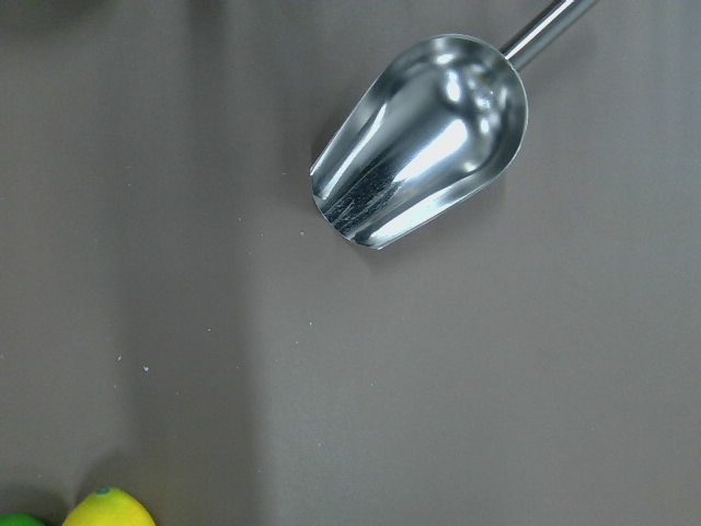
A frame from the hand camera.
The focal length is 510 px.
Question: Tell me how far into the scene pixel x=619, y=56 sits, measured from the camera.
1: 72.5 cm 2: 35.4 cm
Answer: 2

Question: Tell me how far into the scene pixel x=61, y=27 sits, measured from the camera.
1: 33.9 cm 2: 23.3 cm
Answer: 1

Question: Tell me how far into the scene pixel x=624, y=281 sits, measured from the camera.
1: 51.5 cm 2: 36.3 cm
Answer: 2

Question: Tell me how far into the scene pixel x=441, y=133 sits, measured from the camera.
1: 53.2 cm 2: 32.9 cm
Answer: 2

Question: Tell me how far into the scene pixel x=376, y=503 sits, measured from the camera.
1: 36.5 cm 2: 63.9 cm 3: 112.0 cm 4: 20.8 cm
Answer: 1

